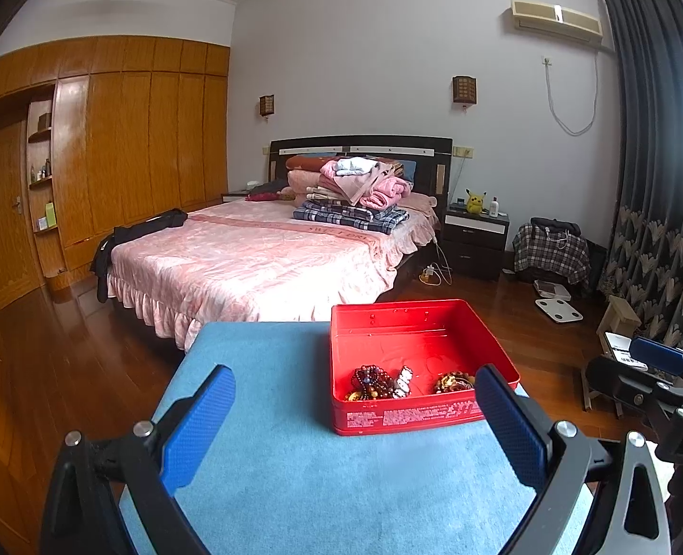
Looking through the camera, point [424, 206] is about 2.1 meters away.
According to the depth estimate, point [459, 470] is 0.3 meters from the camera.
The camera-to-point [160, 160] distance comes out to 2.6 meters.
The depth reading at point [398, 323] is 0.5 meters.
